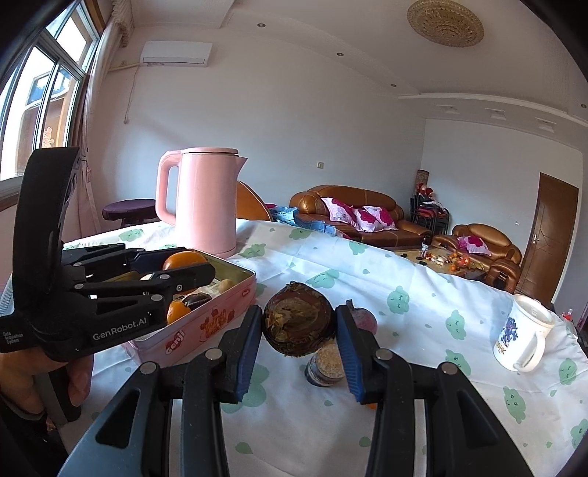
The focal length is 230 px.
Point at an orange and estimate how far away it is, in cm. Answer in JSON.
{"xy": [182, 259], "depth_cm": 16.6}
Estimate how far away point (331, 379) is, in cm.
18.0
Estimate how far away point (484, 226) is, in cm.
277.9
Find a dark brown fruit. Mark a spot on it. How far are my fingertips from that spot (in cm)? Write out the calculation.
Where the fingertips would meet: pixel (298, 314), depth ≈ 12.9 cm
Dark brown fruit: pixel (298, 317), depth ≈ 10.7 cm
Forward = object depth - fingertip depth = 10.7 - 12.9 = -2.2 cm
Right of the fingertips ≈ 0.0 cm
Down from the fingertips ≈ -0.5 cm
Distance = sqrt(forward^2 + right^2 + down^2) = sqrt((-2.2)^2 + 0.0^2 + (-0.5)^2) = 2.3 cm
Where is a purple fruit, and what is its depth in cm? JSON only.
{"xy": [364, 318], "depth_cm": 25.0}
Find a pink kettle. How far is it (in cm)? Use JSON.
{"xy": [205, 221], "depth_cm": 42.0}
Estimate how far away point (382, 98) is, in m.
3.021
